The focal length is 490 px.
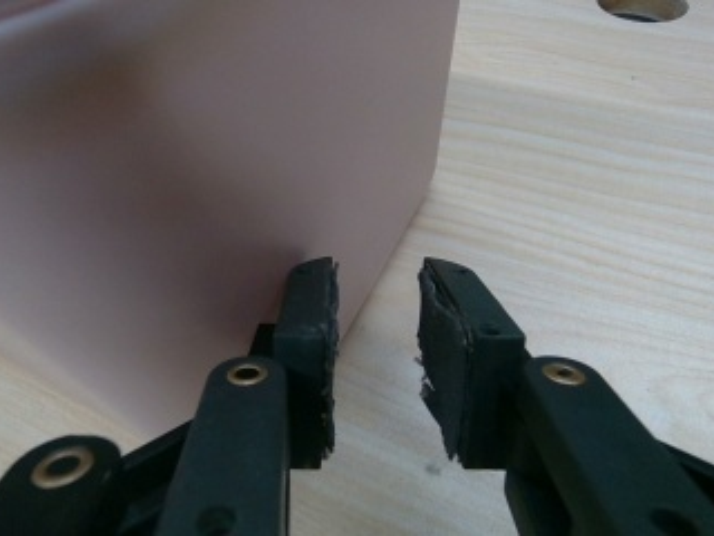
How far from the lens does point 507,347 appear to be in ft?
0.251

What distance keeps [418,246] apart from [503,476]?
85 millimetres

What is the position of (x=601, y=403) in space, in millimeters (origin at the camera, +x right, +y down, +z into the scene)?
(33, 18, 66)

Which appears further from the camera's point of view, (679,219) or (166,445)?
(679,219)

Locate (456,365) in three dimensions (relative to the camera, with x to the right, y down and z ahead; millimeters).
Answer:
(17, 16, 83)

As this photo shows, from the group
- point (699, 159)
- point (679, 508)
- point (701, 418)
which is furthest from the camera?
point (699, 159)

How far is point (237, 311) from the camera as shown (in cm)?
8.6

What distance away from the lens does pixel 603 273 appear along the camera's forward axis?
17.6 centimetres

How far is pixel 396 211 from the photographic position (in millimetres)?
171

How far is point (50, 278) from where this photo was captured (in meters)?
0.060

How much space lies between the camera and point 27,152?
50 mm

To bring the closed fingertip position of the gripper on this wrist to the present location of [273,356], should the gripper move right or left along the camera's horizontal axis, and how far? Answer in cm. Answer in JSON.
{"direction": "left", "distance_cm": 1.7}

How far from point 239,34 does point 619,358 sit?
0.482 ft

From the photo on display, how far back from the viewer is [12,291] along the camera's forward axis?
6.0 cm

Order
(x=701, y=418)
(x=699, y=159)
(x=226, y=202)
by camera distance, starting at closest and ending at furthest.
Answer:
(x=226, y=202)
(x=701, y=418)
(x=699, y=159)

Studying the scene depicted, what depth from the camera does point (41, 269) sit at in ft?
0.194

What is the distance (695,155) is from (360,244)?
16.6 cm

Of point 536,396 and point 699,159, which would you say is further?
point 699,159

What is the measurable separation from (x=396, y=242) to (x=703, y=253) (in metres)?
0.112

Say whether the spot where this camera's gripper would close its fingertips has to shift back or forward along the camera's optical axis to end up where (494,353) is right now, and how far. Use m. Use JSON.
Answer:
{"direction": "back", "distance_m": 0.036}

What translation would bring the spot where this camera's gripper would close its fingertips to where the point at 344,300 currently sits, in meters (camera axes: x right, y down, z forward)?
(-0.008, 0.004, 0.036)

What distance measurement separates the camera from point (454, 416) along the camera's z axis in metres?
0.085

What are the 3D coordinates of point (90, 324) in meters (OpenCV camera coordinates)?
(-0.039, 0.008, 0.068)

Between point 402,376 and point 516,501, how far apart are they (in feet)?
0.263

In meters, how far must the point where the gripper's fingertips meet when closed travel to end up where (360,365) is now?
0.050

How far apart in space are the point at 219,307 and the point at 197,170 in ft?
0.084

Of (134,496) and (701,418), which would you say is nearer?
(134,496)
